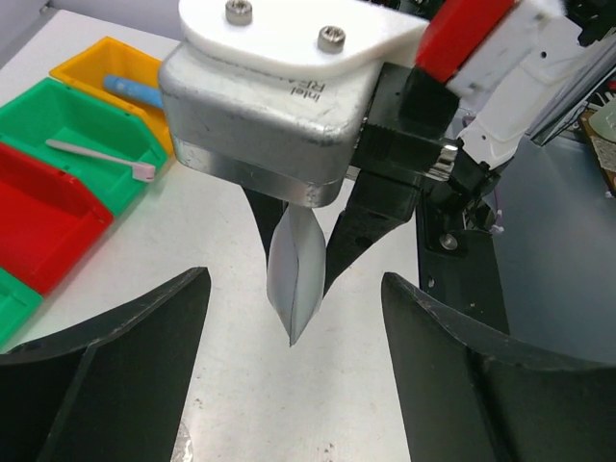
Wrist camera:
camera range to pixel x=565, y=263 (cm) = 64.1
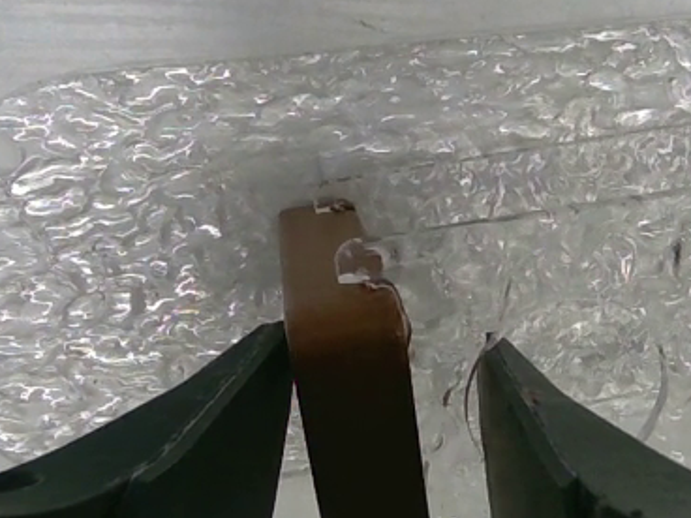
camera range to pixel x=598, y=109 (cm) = 19.2
